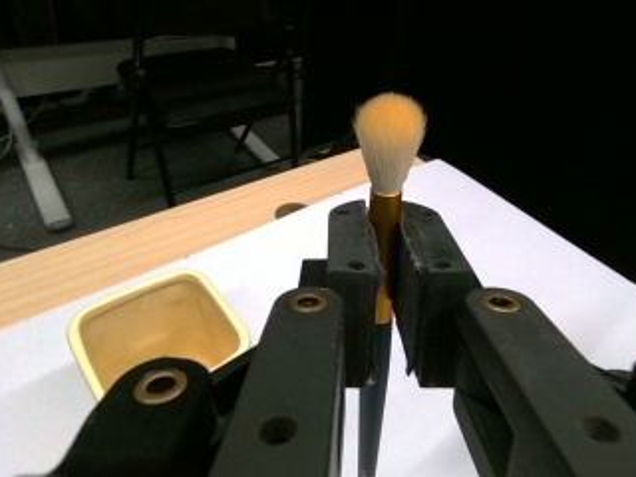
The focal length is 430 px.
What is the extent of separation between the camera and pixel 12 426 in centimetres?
31.2

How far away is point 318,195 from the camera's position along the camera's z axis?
0.57 m

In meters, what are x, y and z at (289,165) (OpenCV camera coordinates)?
(-0.106, -0.276, 1.658)

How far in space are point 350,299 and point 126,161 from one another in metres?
1.75

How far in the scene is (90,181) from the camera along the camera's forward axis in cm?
154.9

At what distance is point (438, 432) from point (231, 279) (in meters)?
0.23

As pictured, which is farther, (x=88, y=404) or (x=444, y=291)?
(x=88, y=404)

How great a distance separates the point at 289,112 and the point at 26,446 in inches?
43.80

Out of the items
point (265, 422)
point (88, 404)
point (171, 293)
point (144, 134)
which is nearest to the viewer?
point (265, 422)

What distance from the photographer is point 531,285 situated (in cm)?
45.4

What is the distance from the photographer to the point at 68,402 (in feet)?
1.07

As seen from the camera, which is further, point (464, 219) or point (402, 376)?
point (464, 219)

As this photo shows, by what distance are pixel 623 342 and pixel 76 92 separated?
84.53 inches

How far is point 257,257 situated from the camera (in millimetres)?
450

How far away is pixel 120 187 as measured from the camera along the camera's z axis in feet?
5.05

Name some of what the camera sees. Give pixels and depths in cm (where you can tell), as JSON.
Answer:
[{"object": "cup", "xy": [159, 322], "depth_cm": 29.7}, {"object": "makeup brush", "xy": [388, 159]}]

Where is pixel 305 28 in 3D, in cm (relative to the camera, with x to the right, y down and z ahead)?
(-3.6, -61.8, 127.3)

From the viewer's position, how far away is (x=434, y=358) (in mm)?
85
